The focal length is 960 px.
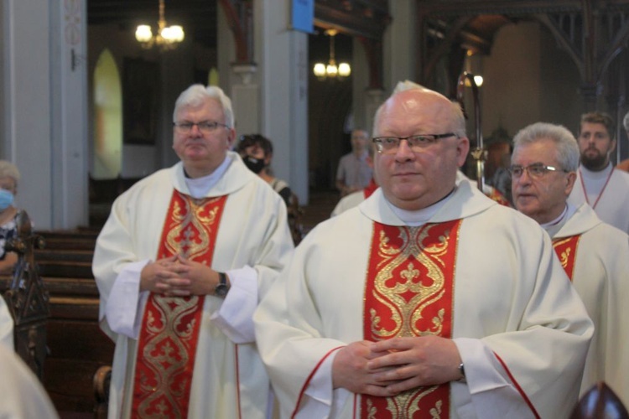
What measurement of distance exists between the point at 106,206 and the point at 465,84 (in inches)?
519

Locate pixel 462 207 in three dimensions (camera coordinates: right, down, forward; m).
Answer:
(0.42, -0.01, 2.71)

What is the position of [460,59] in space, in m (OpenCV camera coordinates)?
(3.07, -3.16, 20.31)

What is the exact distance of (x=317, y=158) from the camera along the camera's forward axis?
974 inches

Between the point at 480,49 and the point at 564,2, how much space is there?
15.1 feet

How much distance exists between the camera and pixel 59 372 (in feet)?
16.9

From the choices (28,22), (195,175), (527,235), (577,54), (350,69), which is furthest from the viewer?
(350,69)

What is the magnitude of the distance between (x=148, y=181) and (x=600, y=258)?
183 centimetres

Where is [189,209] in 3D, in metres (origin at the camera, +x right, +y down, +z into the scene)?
(-0.50, 0.00, 3.89)

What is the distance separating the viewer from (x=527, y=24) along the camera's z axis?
2145 cm

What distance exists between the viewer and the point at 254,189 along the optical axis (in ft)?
12.7

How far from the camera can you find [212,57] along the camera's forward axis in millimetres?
21609

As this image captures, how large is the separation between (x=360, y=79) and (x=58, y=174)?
9708mm

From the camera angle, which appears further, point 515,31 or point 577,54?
point 515,31

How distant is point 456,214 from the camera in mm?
2699

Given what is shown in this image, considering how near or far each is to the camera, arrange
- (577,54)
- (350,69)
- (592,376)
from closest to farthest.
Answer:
(592,376) → (577,54) → (350,69)

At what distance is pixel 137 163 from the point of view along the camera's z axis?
64.0ft

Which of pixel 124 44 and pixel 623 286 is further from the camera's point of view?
pixel 124 44

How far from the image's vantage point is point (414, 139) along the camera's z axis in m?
2.57

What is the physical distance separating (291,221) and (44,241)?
115 centimetres

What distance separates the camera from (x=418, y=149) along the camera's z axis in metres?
2.57

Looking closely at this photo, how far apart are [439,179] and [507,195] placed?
4196 mm
